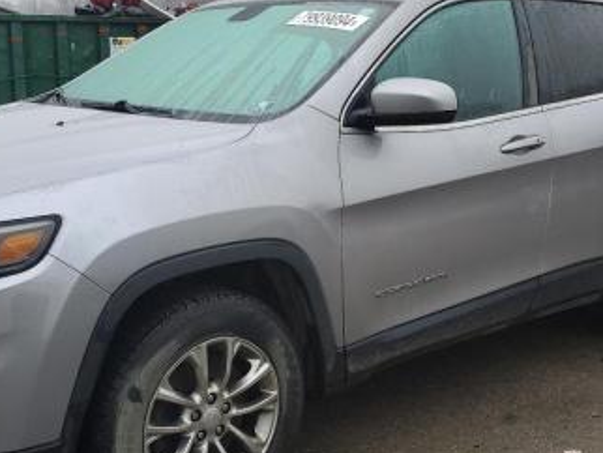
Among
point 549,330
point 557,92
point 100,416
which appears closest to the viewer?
point 100,416

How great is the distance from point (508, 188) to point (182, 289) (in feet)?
5.00

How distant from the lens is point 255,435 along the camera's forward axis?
10.6 feet

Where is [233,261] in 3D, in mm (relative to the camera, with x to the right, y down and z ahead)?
(-208, 105, 3019)

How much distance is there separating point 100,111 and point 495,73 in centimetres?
157

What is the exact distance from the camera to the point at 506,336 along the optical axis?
5268 mm

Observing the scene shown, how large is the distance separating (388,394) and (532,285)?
0.80 metres

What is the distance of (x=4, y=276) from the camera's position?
258cm

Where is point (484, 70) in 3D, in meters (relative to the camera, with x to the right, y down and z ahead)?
(0.72, -0.61, 4.00)

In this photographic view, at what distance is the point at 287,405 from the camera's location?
327cm

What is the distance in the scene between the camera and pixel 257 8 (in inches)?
164

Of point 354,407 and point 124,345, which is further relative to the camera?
point 354,407

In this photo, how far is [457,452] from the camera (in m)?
3.83

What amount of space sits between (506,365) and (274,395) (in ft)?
6.30

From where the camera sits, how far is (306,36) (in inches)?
148

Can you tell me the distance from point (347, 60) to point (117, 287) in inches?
50.3

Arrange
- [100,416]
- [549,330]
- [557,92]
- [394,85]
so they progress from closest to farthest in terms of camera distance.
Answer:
[100,416]
[394,85]
[557,92]
[549,330]

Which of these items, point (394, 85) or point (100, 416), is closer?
point (100, 416)

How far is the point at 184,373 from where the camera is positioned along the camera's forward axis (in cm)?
303

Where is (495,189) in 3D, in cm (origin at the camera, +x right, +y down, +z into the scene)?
(74, -14, 388)

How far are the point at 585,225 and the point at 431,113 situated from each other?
1.34m

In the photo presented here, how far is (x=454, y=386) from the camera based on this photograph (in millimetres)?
4531

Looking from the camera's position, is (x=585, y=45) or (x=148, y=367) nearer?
(x=148, y=367)
